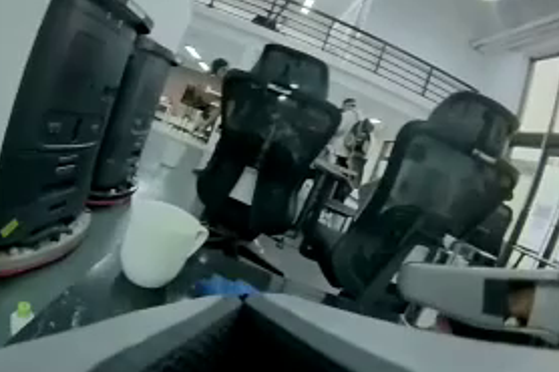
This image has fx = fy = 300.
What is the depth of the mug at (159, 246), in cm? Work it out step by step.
Actual size ≈ 7.5 cm
Endpoints: (125, 230), (187, 259)
Size in the image = √((187 − 125)² + (259 − 230)²) = 68 px
Depth = focal length × actual size ÷ size in the image = 300 × 7.5 ÷ 68 = 33.1 cm
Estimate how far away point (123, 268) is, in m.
0.32
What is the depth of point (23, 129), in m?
0.77
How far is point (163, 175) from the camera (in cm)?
297.8
